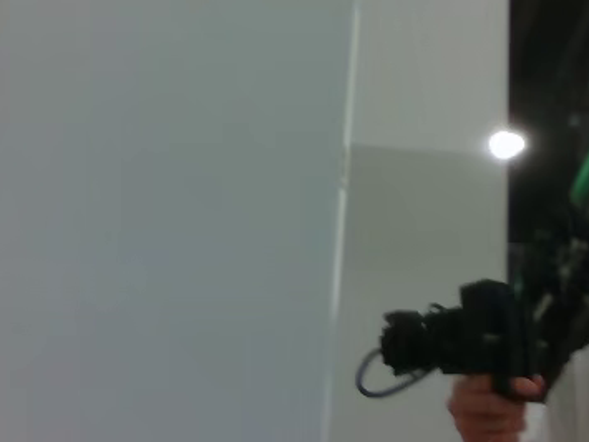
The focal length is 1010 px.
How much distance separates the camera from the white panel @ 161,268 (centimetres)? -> 91
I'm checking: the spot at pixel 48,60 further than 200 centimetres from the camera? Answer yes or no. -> no
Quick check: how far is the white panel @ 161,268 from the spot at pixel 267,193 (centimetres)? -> 12
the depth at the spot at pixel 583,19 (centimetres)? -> 413
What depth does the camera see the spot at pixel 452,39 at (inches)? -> 85
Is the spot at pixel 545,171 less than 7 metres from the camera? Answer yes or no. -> yes
